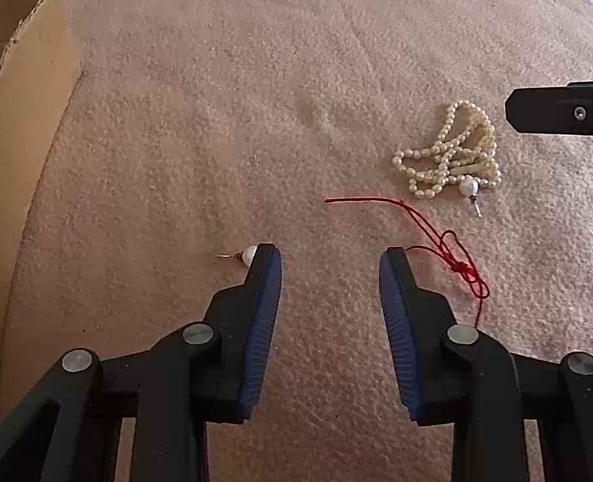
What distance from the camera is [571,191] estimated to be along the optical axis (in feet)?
0.587

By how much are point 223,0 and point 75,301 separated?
0.680 ft

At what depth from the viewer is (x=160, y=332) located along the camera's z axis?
141mm

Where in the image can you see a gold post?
(239, 257)

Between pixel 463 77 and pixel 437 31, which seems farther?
pixel 437 31

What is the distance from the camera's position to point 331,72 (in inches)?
8.07

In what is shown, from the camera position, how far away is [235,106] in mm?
190

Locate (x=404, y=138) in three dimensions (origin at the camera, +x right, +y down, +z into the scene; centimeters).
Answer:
(5.2, -4.9, 18.8)

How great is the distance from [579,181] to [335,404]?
0.172 metres

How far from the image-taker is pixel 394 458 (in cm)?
12.6

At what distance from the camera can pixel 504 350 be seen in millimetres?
72

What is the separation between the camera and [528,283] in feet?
0.515

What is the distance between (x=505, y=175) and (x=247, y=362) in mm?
162

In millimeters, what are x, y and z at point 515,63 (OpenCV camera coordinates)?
(148, -114, 224)

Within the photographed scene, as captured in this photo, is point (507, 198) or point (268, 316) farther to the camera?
point (507, 198)

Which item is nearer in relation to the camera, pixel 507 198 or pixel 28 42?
pixel 28 42

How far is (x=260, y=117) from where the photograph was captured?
7.41 inches

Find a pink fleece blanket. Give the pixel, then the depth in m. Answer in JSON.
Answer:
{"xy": [260, 81], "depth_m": 0.199}

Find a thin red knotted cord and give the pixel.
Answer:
[447, 257]
